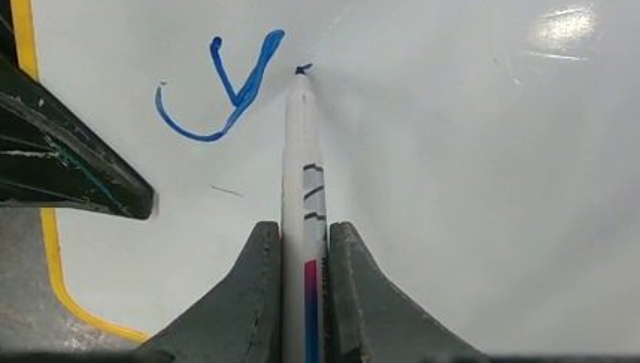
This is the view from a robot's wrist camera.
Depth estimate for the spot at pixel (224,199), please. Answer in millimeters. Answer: 223 mm.
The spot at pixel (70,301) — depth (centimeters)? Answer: The camera is 28.1 cm from the spot at pixel (70,301).
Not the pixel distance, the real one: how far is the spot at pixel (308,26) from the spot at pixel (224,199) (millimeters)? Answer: 75 mm
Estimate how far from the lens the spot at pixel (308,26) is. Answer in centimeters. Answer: Looks like 17.3 cm.
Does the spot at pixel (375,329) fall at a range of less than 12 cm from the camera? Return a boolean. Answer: true
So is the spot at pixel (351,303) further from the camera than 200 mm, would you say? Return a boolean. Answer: false
